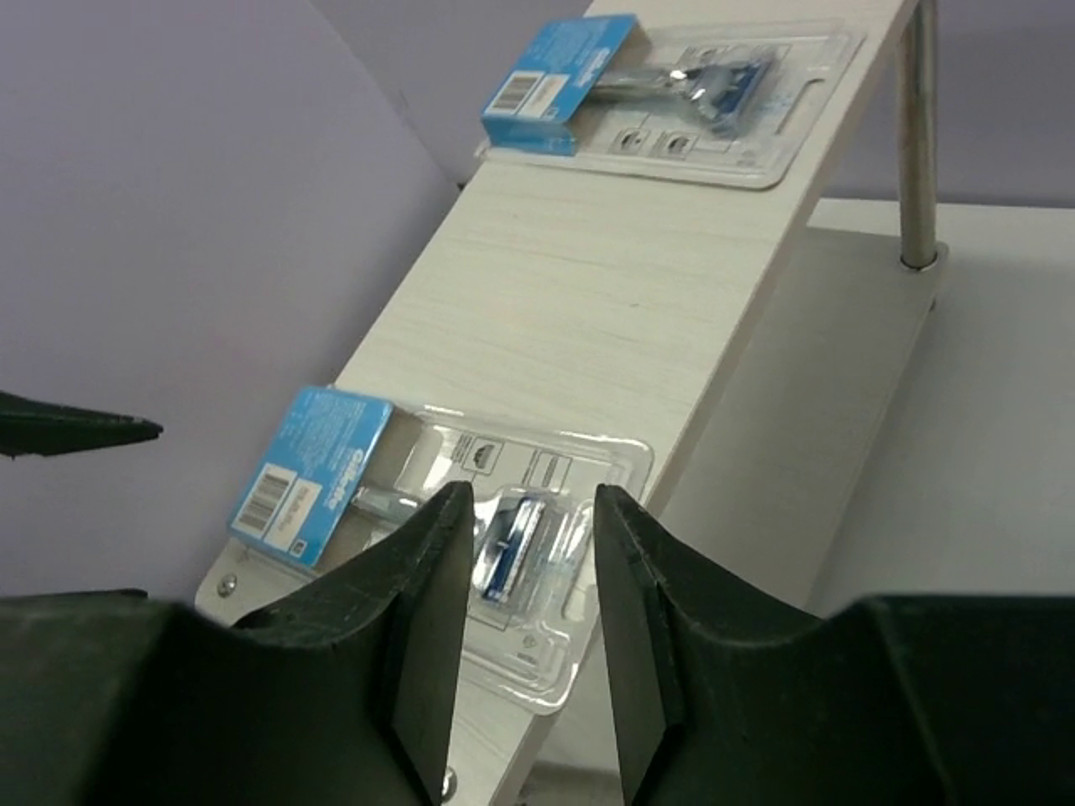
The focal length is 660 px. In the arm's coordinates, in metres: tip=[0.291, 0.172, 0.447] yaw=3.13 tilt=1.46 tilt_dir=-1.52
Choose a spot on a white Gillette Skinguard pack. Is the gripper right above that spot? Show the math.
White Gillette Skinguard pack: pixel (714, 104)
Spot straight below the gripper: (661, 595)
Offset right in the picture ≈ 0.053 m
Offset up in the picture ≈ 0.223 m
Picture right, in the arm's axes = (cos(yaw), sin(yaw)) = (cos(3.13), sin(3.13)) = (-1.000, 0.012)
Picture up, in the arm's axes = (-sin(yaw), cos(yaw)) = (-0.012, -1.000)
Move = offset right × picture right + offset up × picture up = 0.053 × (-1.000, 0.012) + 0.223 × (-0.012, -1.000) = (-0.056, -0.222) m
Target = tip + move = (0.291, 0.172) + (-0.056, -0.222) = (0.235, -0.050) m
Distance to move = √((-0.056)² + (-0.222)²) = 0.229 m
Lined up (within 0.02 m)? 0.229 ≥ 0.02, so no
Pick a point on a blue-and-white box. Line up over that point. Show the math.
Blue-and-white box: pixel (528, 116)
Spot straight below the gripper: (661, 595)
Offset right in the picture ≈ -0.041 m
Offset up in the picture ≈ 0.262 m
Picture right, in the arm's axes = (cos(yaw), sin(yaw)) = (cos(3.13), sin(3.13)) = (-1.000, 0.012)
Picture up, in the arm's axes = (-sin(yaw), cos(yaw)) = (-0.012, -1.000)
Move = offset right × picture right + offset up × picture up = -0.041 × (-1.000, 0.012) + 0.262 × (-0.012, -1.000) = (0.038, -0.262) m
Target = tip + move = (0.291, 0.172) + (0.038, -0.262) = (0.329, -0.090) m
Distance to move = √(0.038² + (-0.262)²) = 0.265 m
Already lined up (within 0.02 m)? 0.265 ≥ 0.02, so no
